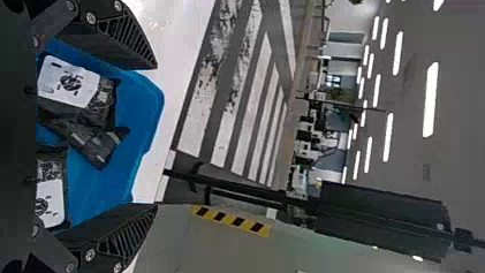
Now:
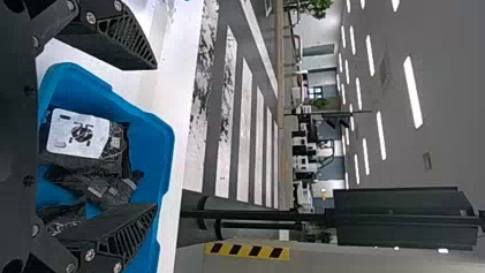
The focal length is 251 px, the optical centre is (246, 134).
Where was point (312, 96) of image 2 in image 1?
[329, 84]
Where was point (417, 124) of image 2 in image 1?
[426, 134]
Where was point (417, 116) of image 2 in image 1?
[428, 126]
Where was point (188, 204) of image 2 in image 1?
[181, 166]
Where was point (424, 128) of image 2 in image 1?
[433, 139]
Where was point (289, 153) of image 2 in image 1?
[293, 136]
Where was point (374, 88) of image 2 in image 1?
[394, 88]
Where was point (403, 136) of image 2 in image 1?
[410, 142]
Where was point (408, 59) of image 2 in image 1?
[434, 66]
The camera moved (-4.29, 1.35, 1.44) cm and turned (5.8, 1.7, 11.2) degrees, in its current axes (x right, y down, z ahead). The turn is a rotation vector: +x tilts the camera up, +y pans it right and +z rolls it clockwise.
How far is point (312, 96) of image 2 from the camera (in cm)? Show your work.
In image 1: (329, 84)
Lens distortion: small
Corrected for the turn = (329, 84) rotated by (-5.8, -1.7, -11.2) degrees = (311, 96)
Parallax in x = 311 − 312 = -1 px, too small to triangulate
Depth by eye ≈ 963.5 cm
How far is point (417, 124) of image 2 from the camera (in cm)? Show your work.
In image 1: (426, 134)
Lens distortion: small
Corrected for the turn = (426, 134) rotated by (-5.8, -1.7, -11.2) degrees = (414, 125)
Parallax in x = 414 − 417 = -3 px, too small to triangulate
Depth by eye ≈ 409.8 cm
